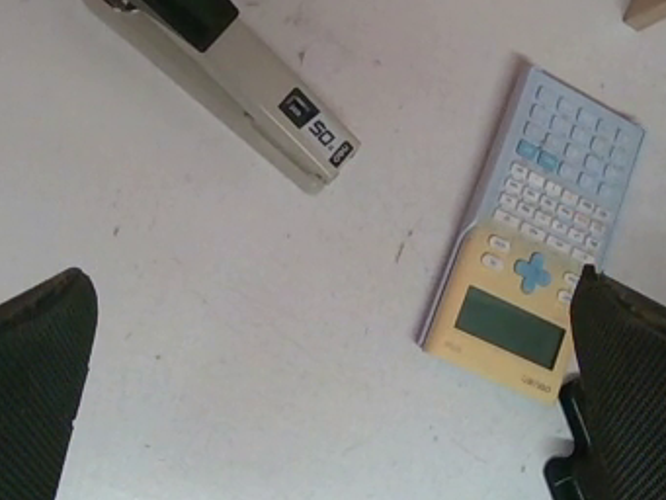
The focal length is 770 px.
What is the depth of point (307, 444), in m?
0.365
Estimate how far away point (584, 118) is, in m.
0.410
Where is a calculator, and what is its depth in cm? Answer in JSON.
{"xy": [541, 215], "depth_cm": 39.6}
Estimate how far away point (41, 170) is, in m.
0.343
